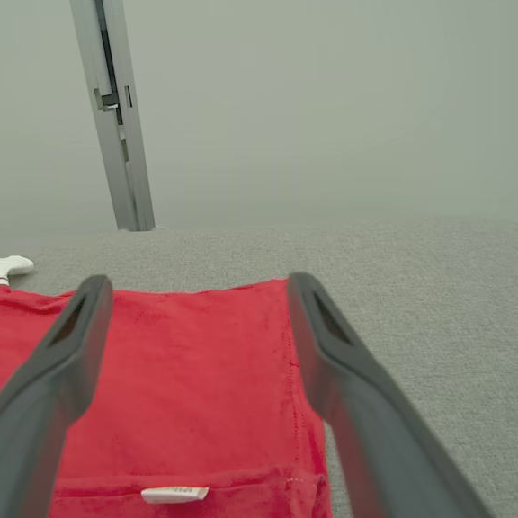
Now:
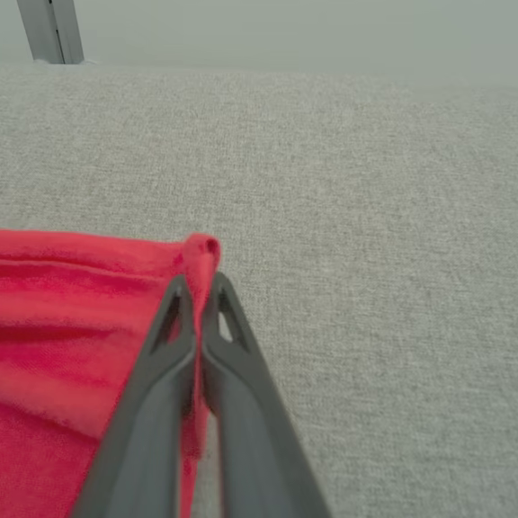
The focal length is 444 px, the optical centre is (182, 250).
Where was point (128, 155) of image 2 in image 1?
[240, 271]
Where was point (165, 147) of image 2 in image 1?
[259, 265]
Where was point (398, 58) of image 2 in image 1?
[383, 205]
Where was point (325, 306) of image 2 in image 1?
[366, 326]
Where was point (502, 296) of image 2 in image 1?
[455, 315]
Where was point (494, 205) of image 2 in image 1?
[447, 276]
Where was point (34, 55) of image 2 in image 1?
[119, 227]
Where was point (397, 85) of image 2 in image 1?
[382, 222]
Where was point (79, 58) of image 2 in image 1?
[151, 226]
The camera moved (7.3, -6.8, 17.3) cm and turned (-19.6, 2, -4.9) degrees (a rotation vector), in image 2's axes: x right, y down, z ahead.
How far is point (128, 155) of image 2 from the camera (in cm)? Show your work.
Same point in image 1: (240, 271)
Lens distortion: small
Corrected for the turn = (240, 271) rotated by (19.6, -2, 4.9) degrees = (231, 120)
Parallax in x = 231 - 128 = 103 px
Pixels from centre = 231 - 182 = 49 px
Depth = (focal length * move right - pixels from centre * move ahead) / parallax = (444 * 7.3 - 49 * 17.3) / 103 = (3241.2 - 847.7) / 103 = 2393.5 / 103 = 23.2 cm
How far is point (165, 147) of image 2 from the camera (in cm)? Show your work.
Same point in image 1: (259, 265)
Lens distortion: small
Corrected for the turn = (259, 265) rotated by (19.6, -2, 4.9) degrees = (251, 115)
Parallax in x = 251 - 165 = 86 px
Pixels from centre = 251 - 182 = 69 px
Depth = (focal length * move right - pixels from centre * move ahead) / parallax = (444 * 7.3 - 69 * 17.3) / 86 = (3241.2 - 1193.7) / 86 = 2047.5 / 86 = 23.8 cm
